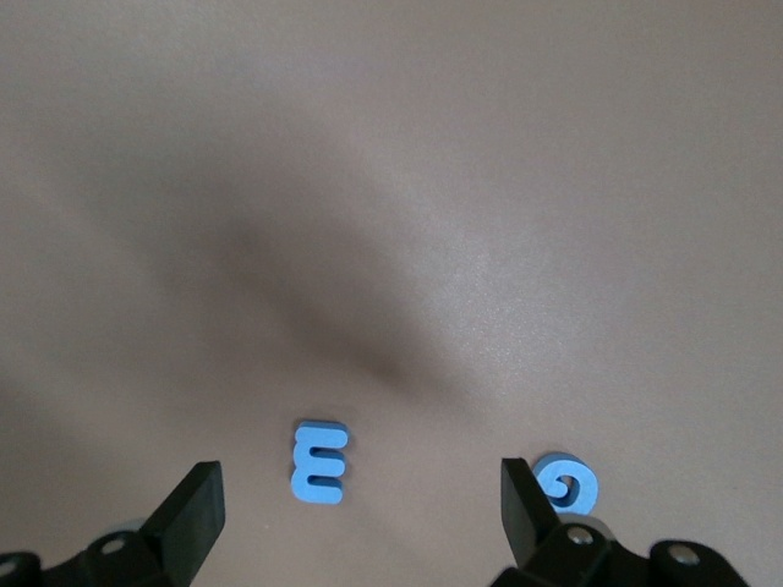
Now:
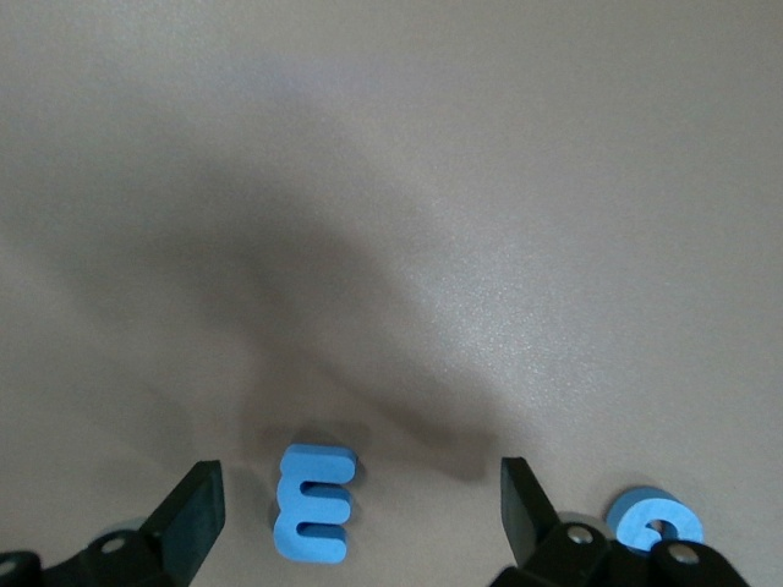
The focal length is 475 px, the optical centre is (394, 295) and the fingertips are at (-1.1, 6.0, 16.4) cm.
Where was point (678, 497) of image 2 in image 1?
[582, 460]
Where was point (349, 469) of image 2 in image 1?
[343, 438]
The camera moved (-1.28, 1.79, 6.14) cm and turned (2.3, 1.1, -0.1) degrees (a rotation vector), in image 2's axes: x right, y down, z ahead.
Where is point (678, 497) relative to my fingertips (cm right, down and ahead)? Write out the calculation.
Match in image 1: (582, 460)
Lens distortion: small
Without the rotation = (582, 460) rotated by (-2.3, -1.1, 0.1) degrees = (574, 481)
Shift in x = 574 - 678 = -104 px
Pixels from centre = 574 - 394 = 180 px
Depth = (focal length * move right - pixels from centre * move ahead) / shift = (475 * (-1.28) - 180 * 6.14) / (-104) = (-608 - 1105.2) / (-104) = -1713.2 / (-104) = 16.5 cm
Right of the camera ≈ 10.0 cm
Down from the camera ≈ 7.1 cm
From the fingertips = (right, down, depth) - fingertips = (10.0, 7.1, 16.5) - (-1.1, 6.0, 16.4) = (11.1, 1.1, 0.1) cm
If I closed now, would that point be between the fingertips? no
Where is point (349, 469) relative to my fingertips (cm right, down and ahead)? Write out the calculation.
Match in image 1: (343, 438)
Lens distortion: small
Without the rotation = (343, 438) rotated by (-2.3, -1.1, 0.1) degrees = (333, 459)
Shift in x = 333 - 349 = -16 px
Pixels from centre = 333 - 394 = -61 px
Depth = (focal length * move right - pixels from centre * move ahead) / shift = (475 * (-1.28) - (-61) * 6.14) / (-16) = (-608 - (-374.54)) / (-16) = -233.46 / (-16) = 14.6 cm
Right of the camera = (x - centre x) * depth / focal length = (349 - 394) * 14.6 / 475 = -1.4 cm
Down from the camera = (y - centre y) * depth / focal length = (469 - 295) * 14.6 / 475 = 5.3 cm
From the fingertips = (right, down, depth) - fingertips = (-1.4, 5.3, 14.6) - (-1.1, 6.0, 16.4) = (-0.3, -0.7, -1.8) cm
If I closed now, would that point be between the fingertips? yes
